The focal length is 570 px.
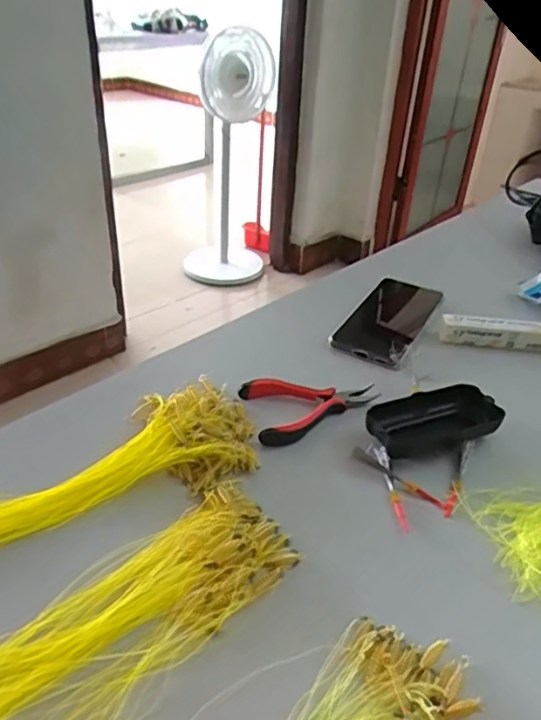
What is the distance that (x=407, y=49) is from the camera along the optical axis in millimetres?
1792

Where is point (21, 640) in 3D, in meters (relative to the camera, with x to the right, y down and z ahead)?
(-0.136, 0.153, 0.313)

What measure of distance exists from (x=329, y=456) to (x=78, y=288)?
1084 mm

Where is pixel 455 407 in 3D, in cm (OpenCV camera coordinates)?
(15.5, 4.0, 48.2)

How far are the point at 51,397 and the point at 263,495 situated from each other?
0.62 meters

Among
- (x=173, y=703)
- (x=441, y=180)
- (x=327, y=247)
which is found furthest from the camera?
(x=441, y=180)

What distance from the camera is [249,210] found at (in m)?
2.03

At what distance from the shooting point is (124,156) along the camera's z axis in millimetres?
2260

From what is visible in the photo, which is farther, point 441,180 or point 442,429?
point 441,180

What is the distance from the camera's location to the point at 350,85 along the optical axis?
1.81m

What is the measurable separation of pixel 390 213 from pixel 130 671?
6.489ft

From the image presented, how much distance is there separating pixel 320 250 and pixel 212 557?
1.86 m

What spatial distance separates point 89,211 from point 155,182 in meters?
1.23

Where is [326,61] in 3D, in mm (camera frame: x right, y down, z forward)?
(171, -907, 1740)

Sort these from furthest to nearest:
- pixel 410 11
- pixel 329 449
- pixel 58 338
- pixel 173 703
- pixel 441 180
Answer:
pixel 441 180
pixel 410 11
pixel 58 338
pixel 329 449
pixel 173 703

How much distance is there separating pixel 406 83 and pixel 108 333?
1238 millimetres

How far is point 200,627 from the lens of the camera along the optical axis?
0.32 meters

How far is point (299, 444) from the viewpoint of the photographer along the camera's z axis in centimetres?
45.6

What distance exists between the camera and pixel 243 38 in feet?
5.36

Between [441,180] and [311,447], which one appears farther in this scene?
[441,180]

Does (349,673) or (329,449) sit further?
(329,449)

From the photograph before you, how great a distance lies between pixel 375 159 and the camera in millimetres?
1968

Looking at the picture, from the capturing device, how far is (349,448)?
1.469ft
